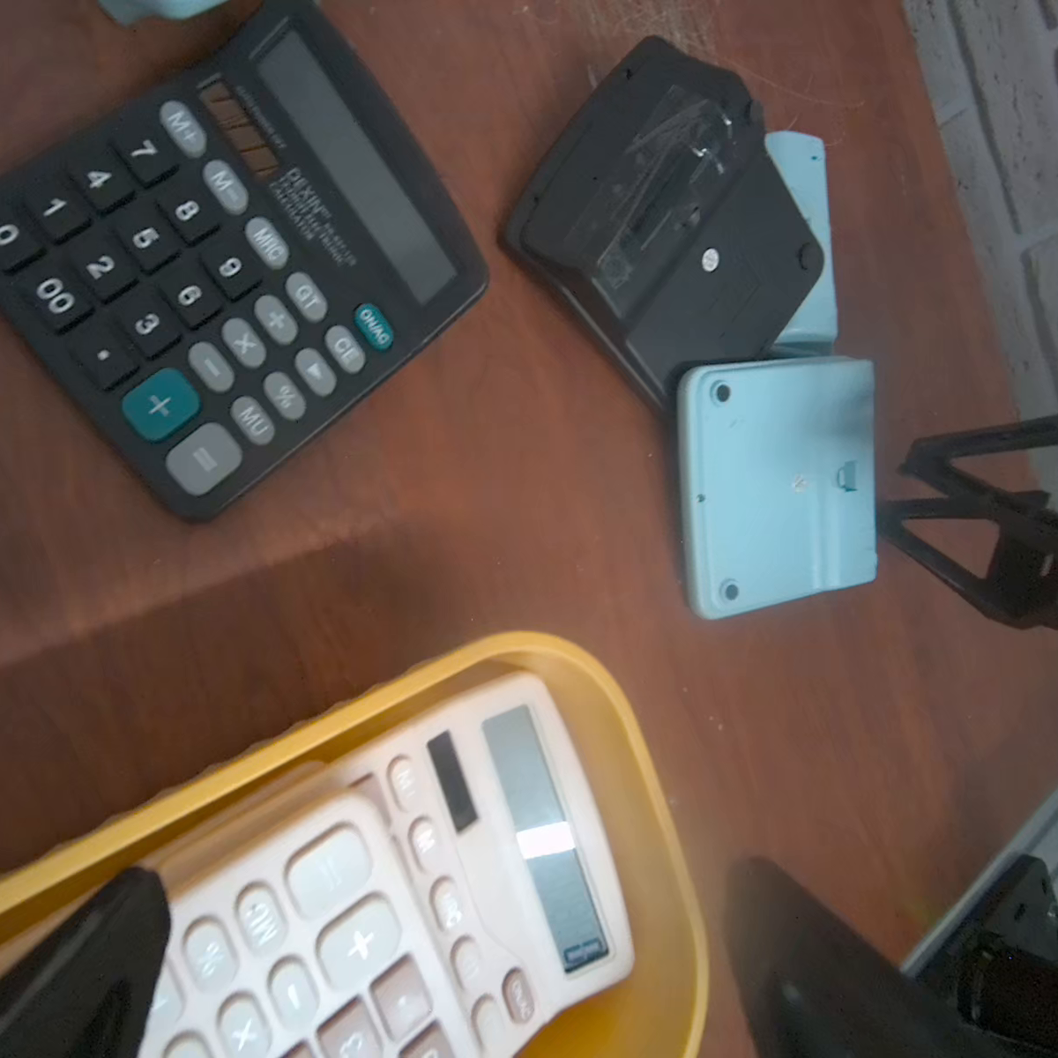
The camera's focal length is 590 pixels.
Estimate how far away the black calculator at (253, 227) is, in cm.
19.8
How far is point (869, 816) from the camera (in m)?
0.351
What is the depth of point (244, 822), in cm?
16.4
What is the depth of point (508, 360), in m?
0.275
